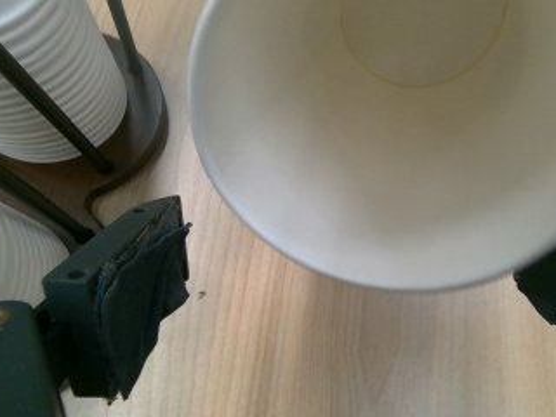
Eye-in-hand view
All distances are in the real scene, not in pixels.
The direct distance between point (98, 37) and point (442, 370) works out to 240 mm.
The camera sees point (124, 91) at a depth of 217 mm.
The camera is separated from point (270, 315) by 199 mm.
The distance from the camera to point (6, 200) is 199 mm.
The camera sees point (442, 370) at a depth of 194 mm.
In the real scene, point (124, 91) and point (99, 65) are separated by 33 mm, point to point.
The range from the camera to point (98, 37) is 183 mm.
